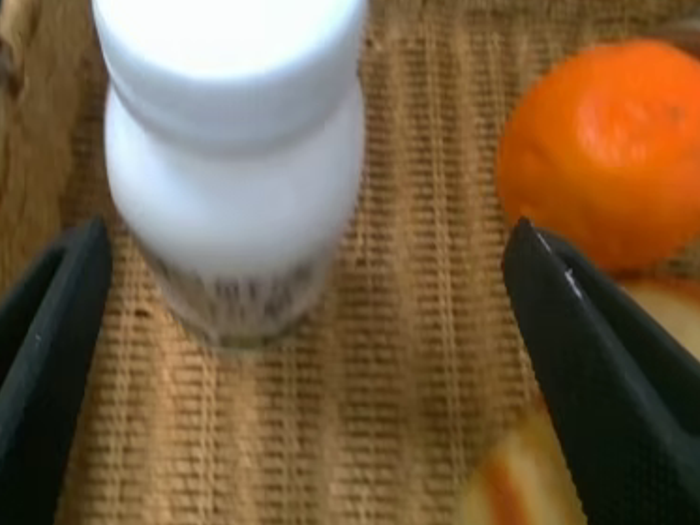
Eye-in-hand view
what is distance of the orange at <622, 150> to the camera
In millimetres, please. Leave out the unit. 190
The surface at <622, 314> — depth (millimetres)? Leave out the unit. 105
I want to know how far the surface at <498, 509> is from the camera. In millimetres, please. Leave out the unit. 190
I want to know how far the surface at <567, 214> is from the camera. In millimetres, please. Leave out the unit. 207
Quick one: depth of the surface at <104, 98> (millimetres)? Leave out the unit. 242
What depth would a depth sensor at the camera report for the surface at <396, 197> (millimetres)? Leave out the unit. 251
